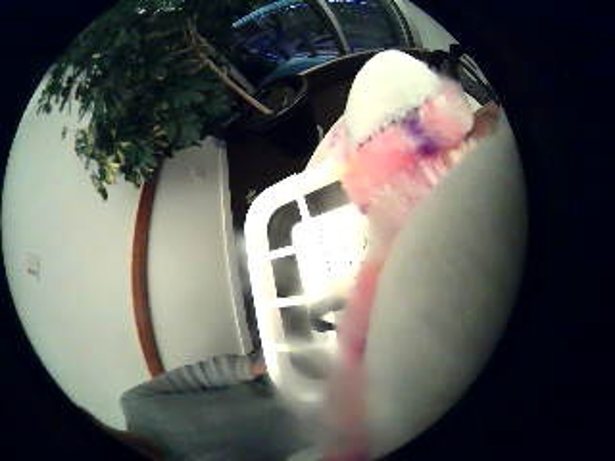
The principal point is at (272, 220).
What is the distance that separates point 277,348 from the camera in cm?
16.5

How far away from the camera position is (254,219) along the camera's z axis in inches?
9.00
